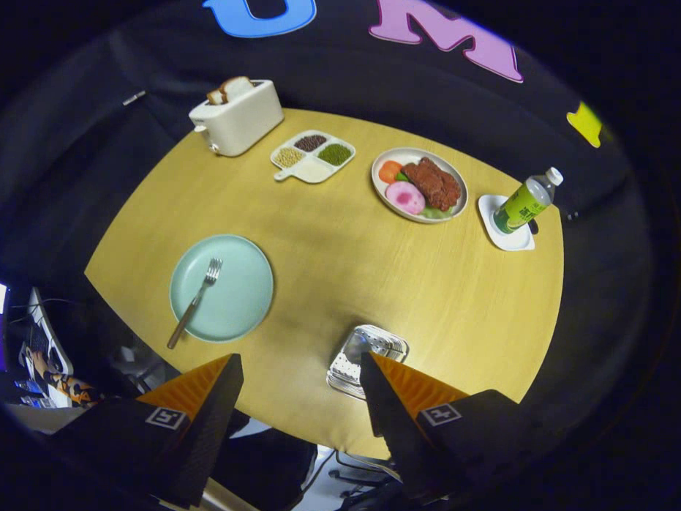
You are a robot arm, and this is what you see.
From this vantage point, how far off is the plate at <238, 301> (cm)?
approx. 36.2cm

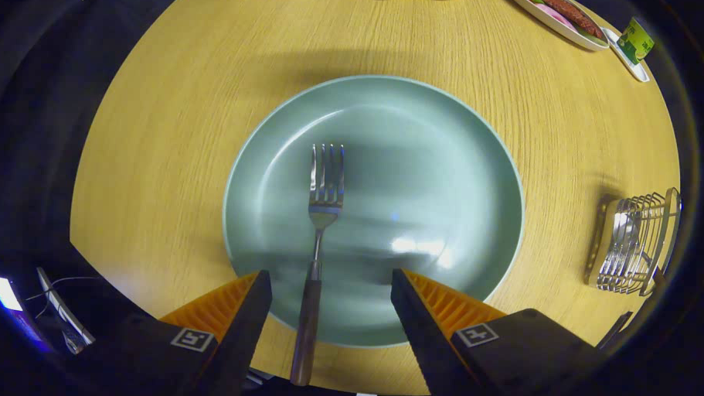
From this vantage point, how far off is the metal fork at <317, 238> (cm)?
approx. 16.9cm

